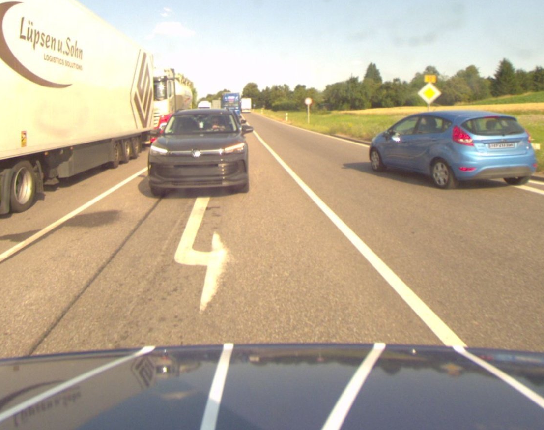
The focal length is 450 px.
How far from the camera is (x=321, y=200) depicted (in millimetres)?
8380

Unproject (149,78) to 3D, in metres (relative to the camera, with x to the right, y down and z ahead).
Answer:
(-4.81, -5.24, 16.42)

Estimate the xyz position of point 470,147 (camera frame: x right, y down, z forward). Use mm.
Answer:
(3237, -1148, 7663)

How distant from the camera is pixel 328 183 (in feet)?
33.4

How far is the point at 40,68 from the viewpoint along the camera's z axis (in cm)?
699

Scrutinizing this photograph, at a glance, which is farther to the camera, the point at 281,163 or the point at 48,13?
the point at 281,163

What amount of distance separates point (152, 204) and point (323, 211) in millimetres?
3136

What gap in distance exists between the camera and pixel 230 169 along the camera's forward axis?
7595 mm

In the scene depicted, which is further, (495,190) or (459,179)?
(459,179)

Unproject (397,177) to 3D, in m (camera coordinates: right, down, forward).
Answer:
(2.61, -0.85, 9.81)

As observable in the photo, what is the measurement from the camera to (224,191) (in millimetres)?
7616

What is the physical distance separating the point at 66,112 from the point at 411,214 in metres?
6.55

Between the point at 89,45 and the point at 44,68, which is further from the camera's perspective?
the point at 89,45

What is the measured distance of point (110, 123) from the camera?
11.3 m

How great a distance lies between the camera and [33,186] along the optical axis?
24.2 ft

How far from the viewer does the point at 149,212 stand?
7.58m

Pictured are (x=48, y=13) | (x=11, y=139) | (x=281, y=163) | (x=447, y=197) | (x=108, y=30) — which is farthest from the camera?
(x=281, y=163)

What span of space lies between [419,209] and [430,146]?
164 centimetres

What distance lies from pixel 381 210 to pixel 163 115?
14109mm

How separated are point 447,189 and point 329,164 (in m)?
4.44

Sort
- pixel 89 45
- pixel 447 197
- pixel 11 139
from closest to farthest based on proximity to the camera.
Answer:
pixel 11 139 < pixel 447 197 < pixel 89 45

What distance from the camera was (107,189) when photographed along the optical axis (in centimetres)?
972

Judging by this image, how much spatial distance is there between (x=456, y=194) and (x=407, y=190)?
887 millimetres
